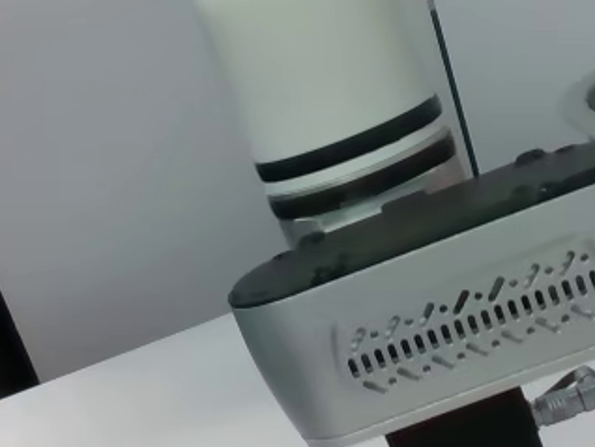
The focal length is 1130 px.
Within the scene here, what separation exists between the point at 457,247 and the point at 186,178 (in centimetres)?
58.3

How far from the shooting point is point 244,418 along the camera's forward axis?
654 millimetres

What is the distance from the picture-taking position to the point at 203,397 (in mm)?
693

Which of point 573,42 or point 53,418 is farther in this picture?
point 573,42

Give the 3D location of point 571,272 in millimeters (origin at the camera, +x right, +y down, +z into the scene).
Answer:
(71, 12, 291)

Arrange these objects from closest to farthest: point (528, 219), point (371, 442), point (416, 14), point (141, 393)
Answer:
point (528, 219)
point (371, 442)
point (141, 393)
point (416, 14)

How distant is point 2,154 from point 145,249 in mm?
127

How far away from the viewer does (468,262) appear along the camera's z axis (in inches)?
11.39

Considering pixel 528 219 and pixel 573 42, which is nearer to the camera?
pixel 528 219

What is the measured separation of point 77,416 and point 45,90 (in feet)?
0.802

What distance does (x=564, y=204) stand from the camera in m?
0.286

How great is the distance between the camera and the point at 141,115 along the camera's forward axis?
0.835m

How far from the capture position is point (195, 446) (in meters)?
0.644

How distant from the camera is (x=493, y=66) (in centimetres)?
85.9

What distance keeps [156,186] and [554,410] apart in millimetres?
402

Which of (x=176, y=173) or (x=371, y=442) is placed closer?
(x=371, y=442)

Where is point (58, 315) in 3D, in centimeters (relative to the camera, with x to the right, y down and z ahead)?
(-18.6, 7.1, 89.6)

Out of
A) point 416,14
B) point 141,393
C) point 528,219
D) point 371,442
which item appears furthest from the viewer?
point 416,14

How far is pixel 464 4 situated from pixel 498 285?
1.910 ft

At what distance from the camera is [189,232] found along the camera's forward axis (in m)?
0.873

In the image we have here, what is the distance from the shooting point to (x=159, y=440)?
662 millimetres

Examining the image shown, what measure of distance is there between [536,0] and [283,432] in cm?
39.9

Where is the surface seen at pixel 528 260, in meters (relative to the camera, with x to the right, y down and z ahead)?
(0.059, 0.010, 0.290)
